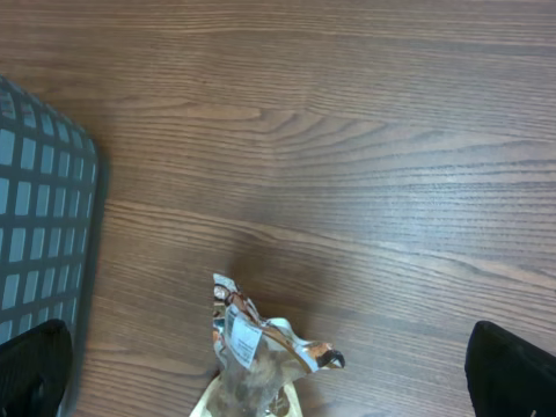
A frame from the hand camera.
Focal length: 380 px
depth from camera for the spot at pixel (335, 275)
0.383m

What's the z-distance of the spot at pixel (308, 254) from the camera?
0.388m

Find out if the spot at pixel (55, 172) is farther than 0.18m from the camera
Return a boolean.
True

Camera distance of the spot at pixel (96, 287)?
0.421m

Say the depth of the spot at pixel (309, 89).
0.400m

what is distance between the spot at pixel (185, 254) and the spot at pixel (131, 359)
0.133m

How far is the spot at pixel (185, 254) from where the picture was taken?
0.408m

